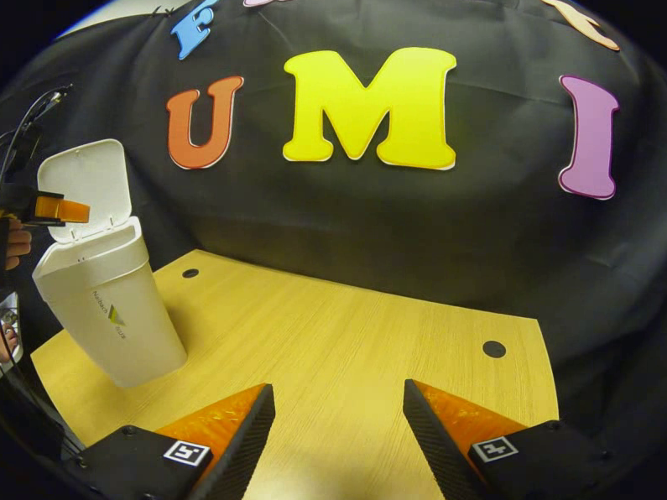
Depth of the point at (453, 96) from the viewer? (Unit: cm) Close to 38.3 cm.
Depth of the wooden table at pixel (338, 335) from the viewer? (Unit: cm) Close to 54.2 cm.
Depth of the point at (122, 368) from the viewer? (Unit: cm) Close to 32.7 cm.
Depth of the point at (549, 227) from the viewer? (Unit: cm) Close to 41.4 cm.
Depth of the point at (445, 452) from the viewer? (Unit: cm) Close to 6.8 cm.
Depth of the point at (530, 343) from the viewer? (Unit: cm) Close to 46.6 cm.
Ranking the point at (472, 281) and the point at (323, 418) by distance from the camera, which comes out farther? Looks like the point at (472, 281).
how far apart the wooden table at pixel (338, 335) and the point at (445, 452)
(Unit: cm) I get 49.0 cm.
